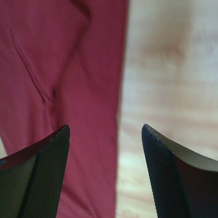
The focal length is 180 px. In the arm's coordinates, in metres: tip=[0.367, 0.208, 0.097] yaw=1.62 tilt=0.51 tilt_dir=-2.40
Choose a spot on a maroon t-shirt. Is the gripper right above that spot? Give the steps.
Maroon t-shirt: pixel (53, 61)
Where the gripper would land: (128, 91)
Gap right in the picture ≈ -0.094 m
Gap up in the picture ≈ 0.030 m
Picture right, in the arm's axes = (cos(yaw), sin(yaw)) = (cos(1.62), sin(1.62)) = (-0.049, 0.999)
Picture up, in the arm's axes = (-sin(yaw), cos(yaw)) = (-0.999, -0.049)
Move = gap right × picture right + gap up × picture up = -0.094 × (-0.049, 0.999) + 0.030 × (-0.999, -0.049) = (-0.025, -0.095) m
Goal = tip + move = (0.367, 0.208) + (-0.025, -0.095) = (0.342, 0.113) m
Length of the move = √((-0.025)² + (-0.095)²) = 0.098 m
Lined up (within 0.02 m)? 0.098 ≥ 0.02, so no
